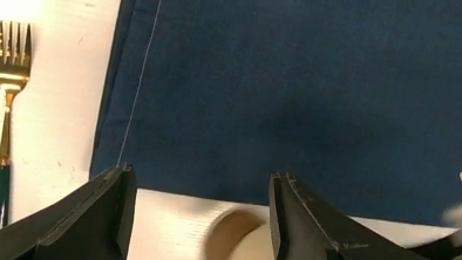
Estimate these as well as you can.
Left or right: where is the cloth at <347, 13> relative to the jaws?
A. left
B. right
B. right

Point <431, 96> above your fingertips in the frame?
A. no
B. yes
B. yes

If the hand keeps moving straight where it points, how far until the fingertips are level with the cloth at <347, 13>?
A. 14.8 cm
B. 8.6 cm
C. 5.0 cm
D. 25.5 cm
D. 25.5 cm

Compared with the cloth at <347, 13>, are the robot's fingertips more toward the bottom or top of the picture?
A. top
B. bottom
B. bottom

